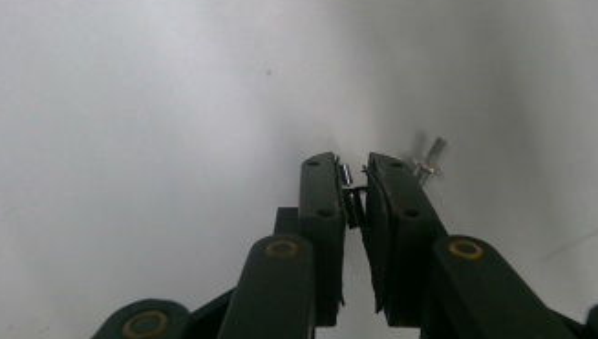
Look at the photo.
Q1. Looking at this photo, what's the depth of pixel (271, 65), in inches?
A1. Looks like 4.6 in.

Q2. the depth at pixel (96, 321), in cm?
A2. Its depth is about 12.5 cm.

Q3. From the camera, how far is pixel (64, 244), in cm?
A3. It's about 12.2 cm away.

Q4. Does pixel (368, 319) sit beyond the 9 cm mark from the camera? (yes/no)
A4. Yes

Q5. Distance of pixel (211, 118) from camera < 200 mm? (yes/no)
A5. Yes

